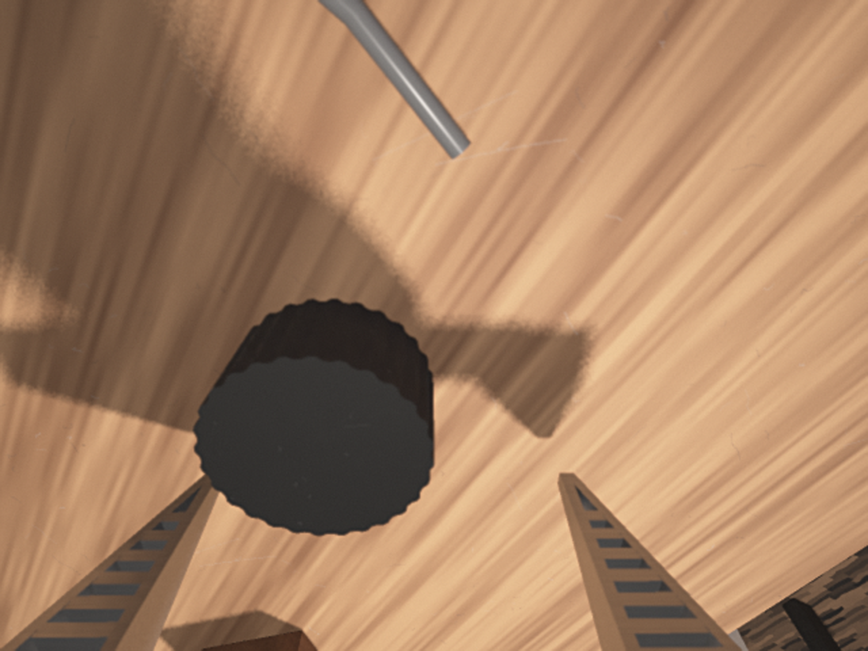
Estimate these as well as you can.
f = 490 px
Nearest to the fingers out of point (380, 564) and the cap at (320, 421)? From the fingertips, the nearer of point (380, 564) and the cap at (320, 421) is the cap at (320, 421).
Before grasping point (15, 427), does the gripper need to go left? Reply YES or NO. YES
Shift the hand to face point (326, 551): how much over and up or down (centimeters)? For a straight-on approach to point (326, 551), shift the end effector 2.5 centimetres left and 4.8 centimetres down.
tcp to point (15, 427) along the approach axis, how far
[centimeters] Projected onto the approach axis, the distance from the fingertips to point (15, 427) comes to 1.4 centimetres.
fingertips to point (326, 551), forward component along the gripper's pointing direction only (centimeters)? Only counting the approach direction, point (326, 551) is forward of the fingertip plane by 1.4 centimetres.
